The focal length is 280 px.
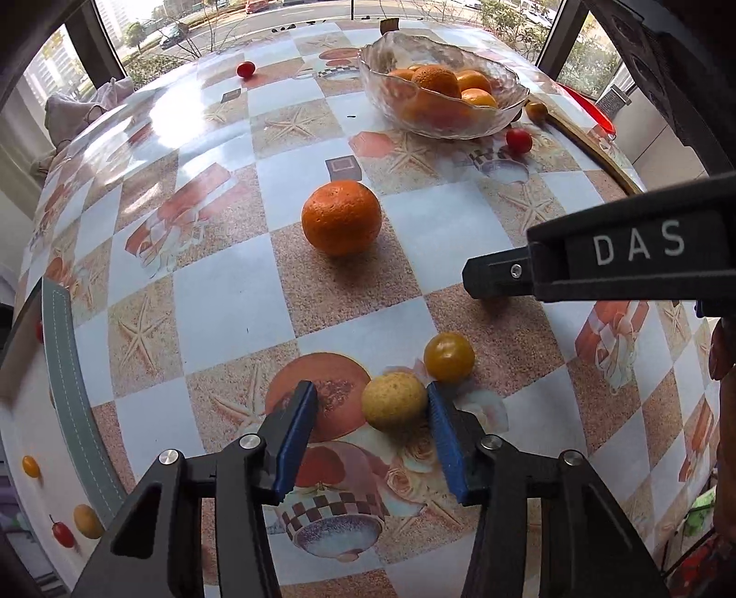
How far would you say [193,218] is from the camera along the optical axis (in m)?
0.15

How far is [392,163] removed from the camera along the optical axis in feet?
0.54

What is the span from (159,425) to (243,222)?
12.7 centimetres

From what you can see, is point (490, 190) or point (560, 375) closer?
point (560, 375)

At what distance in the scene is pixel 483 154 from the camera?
17.3 cm

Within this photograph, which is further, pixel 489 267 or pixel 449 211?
pixel 449 211

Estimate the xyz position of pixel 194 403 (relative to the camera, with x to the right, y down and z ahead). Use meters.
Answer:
(-0.091, 0.046, 0.121)

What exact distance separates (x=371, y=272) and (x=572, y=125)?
271 mm

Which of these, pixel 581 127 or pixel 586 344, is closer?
pixel 586 344

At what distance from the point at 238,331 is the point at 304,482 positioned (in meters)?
0.08

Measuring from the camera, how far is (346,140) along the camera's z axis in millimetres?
171

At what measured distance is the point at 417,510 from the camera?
0.11 meters

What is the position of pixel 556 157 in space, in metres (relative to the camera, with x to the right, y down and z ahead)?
(0.162, -0.137, 0.180)

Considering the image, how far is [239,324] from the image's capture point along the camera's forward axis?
0.438 feet

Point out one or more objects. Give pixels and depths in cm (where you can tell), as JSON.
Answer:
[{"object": "white mat", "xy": [28, 414]}, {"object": "pale yellow fruit", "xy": [394, 401], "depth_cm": 10.6}, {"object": "yellow tomato", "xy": [449, 351], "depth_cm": 11.4}, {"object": "glass bowl", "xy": [502, 115]}, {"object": "loose orange", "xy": [342, 217], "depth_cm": 11.7}, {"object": "red tomato", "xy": [519, 140], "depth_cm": 16.4}]

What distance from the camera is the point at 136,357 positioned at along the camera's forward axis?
12.5cm

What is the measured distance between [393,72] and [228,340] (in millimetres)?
212

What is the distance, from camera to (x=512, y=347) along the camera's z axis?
5.29 inches
